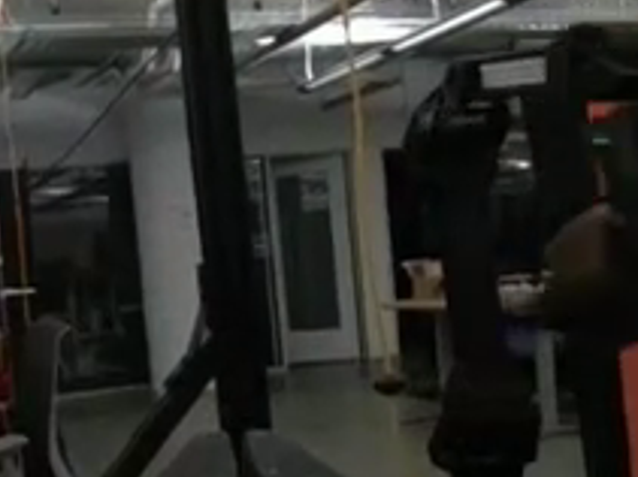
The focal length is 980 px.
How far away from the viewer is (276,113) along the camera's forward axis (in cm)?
512.7

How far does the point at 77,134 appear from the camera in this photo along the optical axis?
16.883 ft

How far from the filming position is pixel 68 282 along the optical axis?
490.6 centimetres

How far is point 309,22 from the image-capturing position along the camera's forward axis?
5209mm

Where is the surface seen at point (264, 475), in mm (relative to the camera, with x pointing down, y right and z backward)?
(23, -5, -92)

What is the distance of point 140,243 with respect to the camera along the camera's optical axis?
16.794ft

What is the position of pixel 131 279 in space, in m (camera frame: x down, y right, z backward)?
(0.214, -0.987, -5.043)

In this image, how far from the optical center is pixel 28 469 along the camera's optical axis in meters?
3.151

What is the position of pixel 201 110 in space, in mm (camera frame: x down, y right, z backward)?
(-104, -99, -806)

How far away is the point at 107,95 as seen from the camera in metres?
5.247

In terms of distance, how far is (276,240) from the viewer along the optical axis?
496.8 cm

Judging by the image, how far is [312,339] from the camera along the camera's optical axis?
194.28 inches
